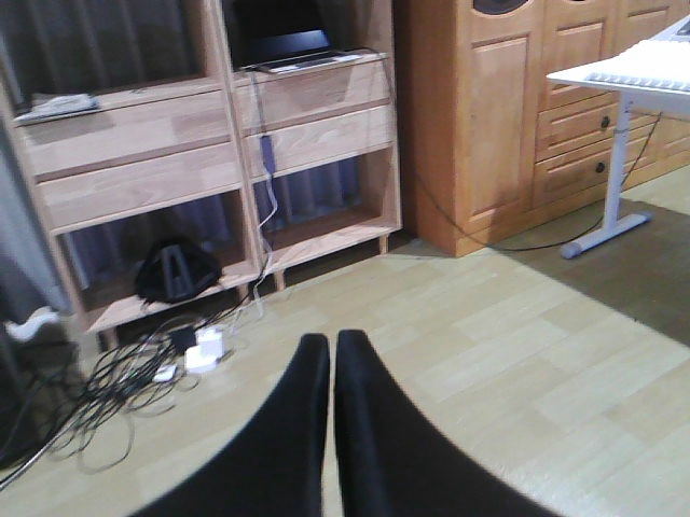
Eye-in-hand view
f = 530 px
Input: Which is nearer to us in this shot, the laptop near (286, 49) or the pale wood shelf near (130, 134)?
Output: the pale wood shelf
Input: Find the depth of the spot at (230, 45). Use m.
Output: 1.89 meters
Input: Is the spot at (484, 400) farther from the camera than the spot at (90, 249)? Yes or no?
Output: no
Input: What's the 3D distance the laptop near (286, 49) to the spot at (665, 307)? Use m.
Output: 1.45 meters
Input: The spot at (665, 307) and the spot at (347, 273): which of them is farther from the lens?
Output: the spot at (347, 273)
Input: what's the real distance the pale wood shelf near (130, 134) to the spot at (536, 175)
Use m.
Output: 1.49 meters
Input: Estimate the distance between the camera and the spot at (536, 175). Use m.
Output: 2.11 meters
